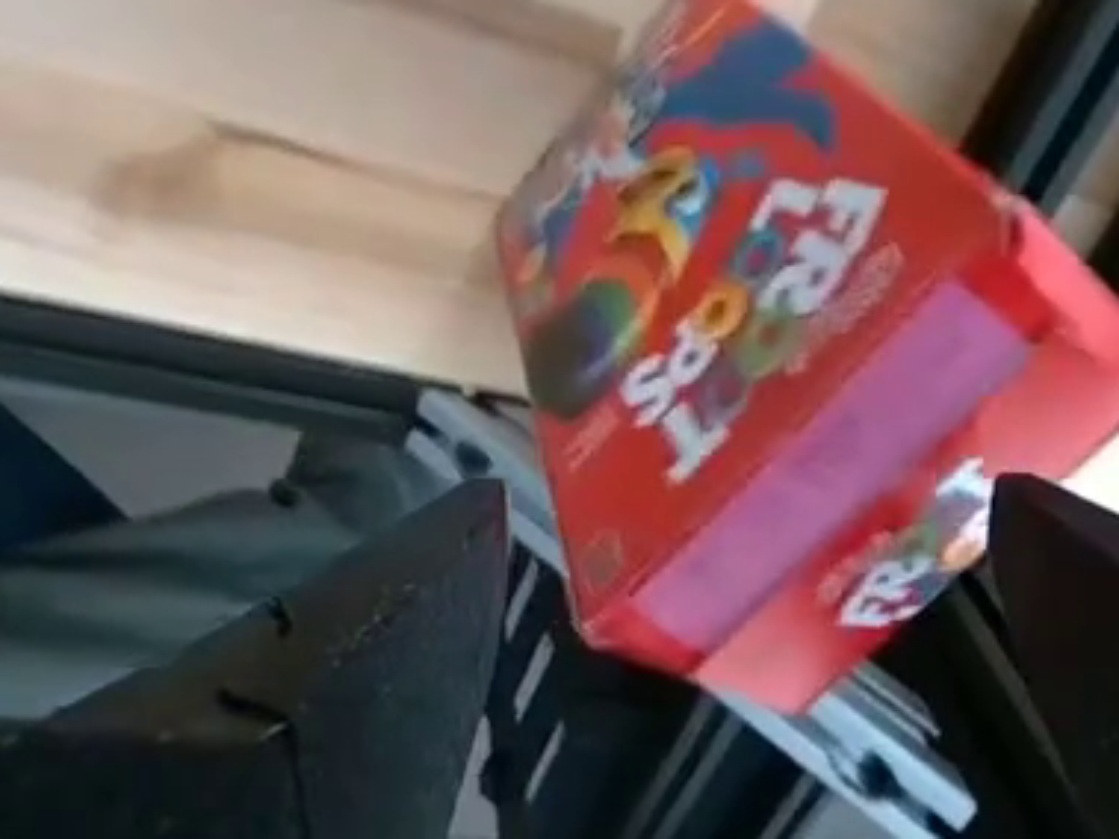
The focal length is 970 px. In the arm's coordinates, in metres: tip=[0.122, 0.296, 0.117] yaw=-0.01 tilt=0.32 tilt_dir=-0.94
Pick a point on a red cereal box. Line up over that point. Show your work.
Red cereal box: pixel (804, 350)
Where the gripper would land: (763, 512)
Error right in the image ≈ 0.005 m
Error up in the image ≈ 0.020 m
Image right, in the arm's axes = (cos(yaw), sin(yaw)) = (cos(-0.01), sin(-0.01)) = (1.000, -0.010)
Image up, in the arm's axes = (-sin(yaw), cos(yaw)) = (0.010, 1.000)
Move = error right × image right + error up × image up = 0.005 × (1.000, -0.010) + 0.020 × (0.010, 1.000) = (0.005, 0.020) m
Goal = tip + move = (0.122, 0.296) + (0.005, 0.020) = (0.127, 0.316) m
Length of the move = √(0.005² + 0.020²) = 0.021 m
Lined up before the move (within 0.02 m)? 0.021 ≥ 0.02, so no
